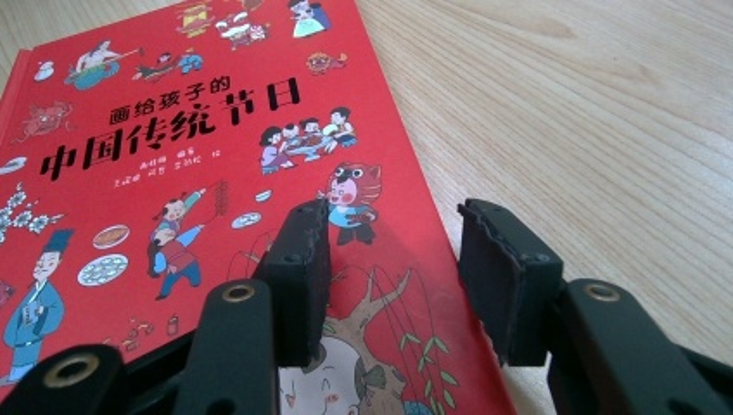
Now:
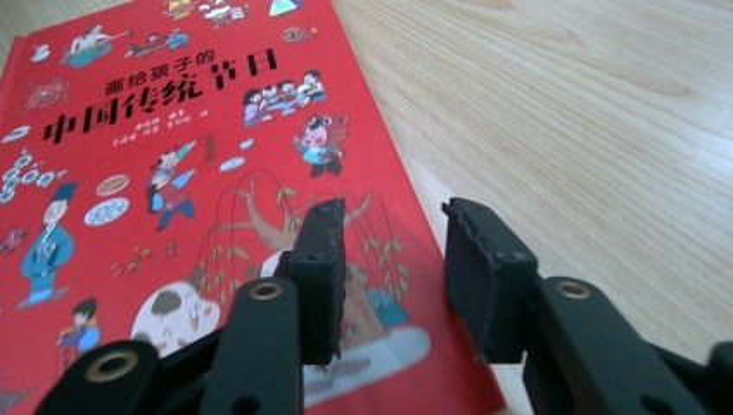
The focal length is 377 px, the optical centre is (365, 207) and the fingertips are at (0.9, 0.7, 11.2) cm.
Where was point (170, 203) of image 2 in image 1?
[174, 265]
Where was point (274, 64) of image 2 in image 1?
[296, 98]
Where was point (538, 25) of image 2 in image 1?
[604, 58]
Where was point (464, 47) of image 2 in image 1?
[515, 82]
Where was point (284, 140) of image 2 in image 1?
[307, 195]
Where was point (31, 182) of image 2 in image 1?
[24, 226]
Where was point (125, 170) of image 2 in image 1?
[126, 219]
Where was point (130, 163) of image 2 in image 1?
[132, 211]
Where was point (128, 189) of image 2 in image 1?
[128, 243]
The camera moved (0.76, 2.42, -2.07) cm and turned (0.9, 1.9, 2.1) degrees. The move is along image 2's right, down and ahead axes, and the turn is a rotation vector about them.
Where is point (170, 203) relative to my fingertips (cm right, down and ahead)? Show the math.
In image 1: (174, 265)
Lens distortion: small
With the camera's turn undone = (174, 265) rotated by (-0.9, -1.9, -2.1) degrees = (160, 279)
Shift in y = 279 - 203 = 76 px
Pixels from centre = 279 - 207 = 72 px
Depth = (focal length × move down - pixels from centre × move ahead) / shift = (377 × 2.42 - 72 × (-2.07)) / 76 = (912.34 - (-149.04)) / 76 = 1061.38 / 76 = 14.0 cm
Right of the camera = (x - centre x) × depth / focal length = (170 - 365) × 14.0 / 377 = -7.2 cm
Down from the camera = (y - centre y) × depth / focal length = (203 - 207) × 14.0 / 377 = -0.1 cm
Offset = (right, down, depth) - fingertips = (-7.2, -0.1, 14.0) - (0.9, 0.7, 11.2) = (-8.1, -0.8, 2.8) cm
Between the fingers? no
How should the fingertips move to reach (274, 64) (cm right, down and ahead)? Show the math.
In image 1: (296, 98)
Lens distortion: small
With the camera's turn undone = (296, 98) rotated by (-0.9, -1.9, -2.1) degrees = (279, 107)
Shift in y = 107 - 64 = 43 px
Pixels from centre = 107 - 207 = -100 px
Depth = (focal length × move down - pixels from centre × move ahead) / shift = (377 × 2.42 - (-100) × (-2.07)) / 43 = (912.34 - 207) / 43 = 705.34 / 43 = 16.4 cm
Right of the camera = (x - centre x) × depth / focal length = (274 - 365) × 16.4 / 377 = -4.0 cm
Down from the camera = (y - centre y) × depth / focal length = (64 - 207) × 16.4 / 377 = -6.2 cm
Offset = (right, down, depth) - fingertips = (-4.0, -6.2, 16.4) - (0.9, 0.7, 11.2) = (-4.9, -6.9, 5.2) cm
Between the fingers? no
